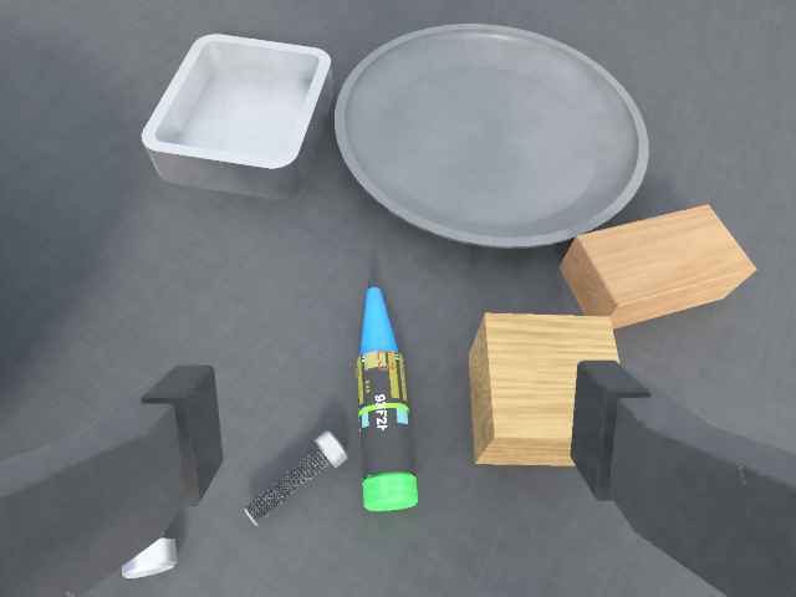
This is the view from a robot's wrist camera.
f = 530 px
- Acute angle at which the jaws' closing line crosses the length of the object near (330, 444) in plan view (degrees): 41
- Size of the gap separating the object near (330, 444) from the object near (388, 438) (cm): 0.5
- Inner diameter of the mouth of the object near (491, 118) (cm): 14.4
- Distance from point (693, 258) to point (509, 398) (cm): 10.6
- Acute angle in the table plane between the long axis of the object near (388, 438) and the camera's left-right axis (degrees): 85
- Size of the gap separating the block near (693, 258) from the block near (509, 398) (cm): 1.5
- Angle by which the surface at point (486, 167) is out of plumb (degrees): 90
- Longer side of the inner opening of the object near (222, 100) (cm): 7.4
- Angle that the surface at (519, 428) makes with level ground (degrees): 0
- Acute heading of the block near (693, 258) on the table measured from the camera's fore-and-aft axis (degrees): 69
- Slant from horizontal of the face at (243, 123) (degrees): 0
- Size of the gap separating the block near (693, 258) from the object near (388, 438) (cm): 8.2
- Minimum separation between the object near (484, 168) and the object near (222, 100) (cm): 0.8
